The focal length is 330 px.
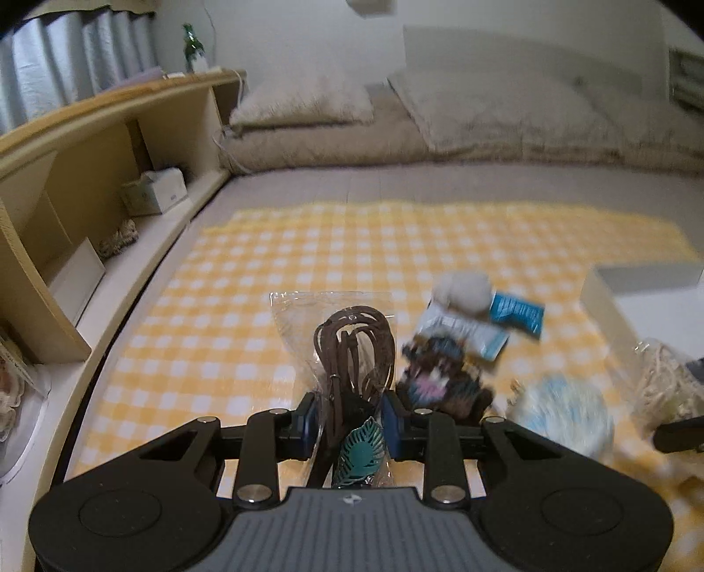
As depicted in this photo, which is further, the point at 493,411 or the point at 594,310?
the point at 594,310

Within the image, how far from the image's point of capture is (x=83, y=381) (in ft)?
0.949

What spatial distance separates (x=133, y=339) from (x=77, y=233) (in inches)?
14.81

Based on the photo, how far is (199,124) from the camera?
0.703 meters

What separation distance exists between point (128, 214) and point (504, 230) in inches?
33.17

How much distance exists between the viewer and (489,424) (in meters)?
0.092

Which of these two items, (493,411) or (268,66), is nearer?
(493,411)

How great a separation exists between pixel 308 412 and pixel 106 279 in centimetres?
52.2

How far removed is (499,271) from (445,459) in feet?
1.315

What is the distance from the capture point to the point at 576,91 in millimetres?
728

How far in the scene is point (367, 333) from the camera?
15.7 centimetres

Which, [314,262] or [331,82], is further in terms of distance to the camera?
[331,82]

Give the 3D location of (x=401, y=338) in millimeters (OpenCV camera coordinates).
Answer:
(53, 18, 342)

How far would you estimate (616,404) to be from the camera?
0.240 metres

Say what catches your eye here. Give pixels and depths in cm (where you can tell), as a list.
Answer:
- yellow checked cloth (352,247): 47.8 cm
- brown-cord bag (348,343)

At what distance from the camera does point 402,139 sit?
0.735 m

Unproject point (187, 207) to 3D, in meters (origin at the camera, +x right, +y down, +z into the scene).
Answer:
(-0.347, -0.242, 0.606)

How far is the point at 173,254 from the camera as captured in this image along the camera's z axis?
49.8cm
